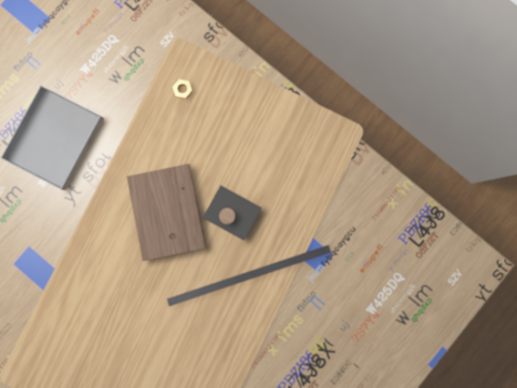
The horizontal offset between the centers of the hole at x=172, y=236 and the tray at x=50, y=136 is 240 mm.
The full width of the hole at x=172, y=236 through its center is 11 mm.
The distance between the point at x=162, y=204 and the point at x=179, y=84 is 186 mm.
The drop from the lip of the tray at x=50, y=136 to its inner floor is 24 mm.
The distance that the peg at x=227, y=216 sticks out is 19 mm.
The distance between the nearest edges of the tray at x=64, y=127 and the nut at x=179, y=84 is 117 mm.
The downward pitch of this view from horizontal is 87 degrees.
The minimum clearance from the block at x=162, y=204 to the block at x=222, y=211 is 4 mm.
